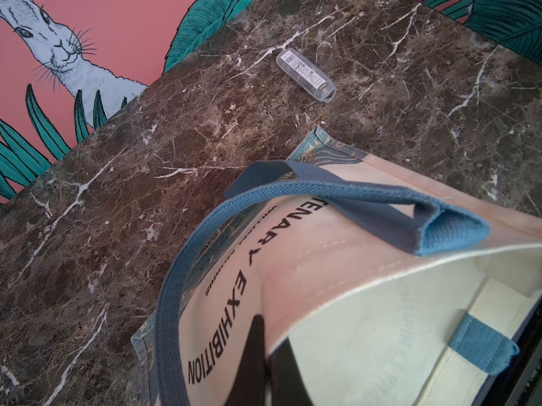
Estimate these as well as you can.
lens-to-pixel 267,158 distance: 410 mm
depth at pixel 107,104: 451 mm
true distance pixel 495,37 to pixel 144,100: 775 mm
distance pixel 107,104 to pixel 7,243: 293 mm
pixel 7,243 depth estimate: 392 mm
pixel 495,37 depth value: 503 mm
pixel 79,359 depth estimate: 337 mm
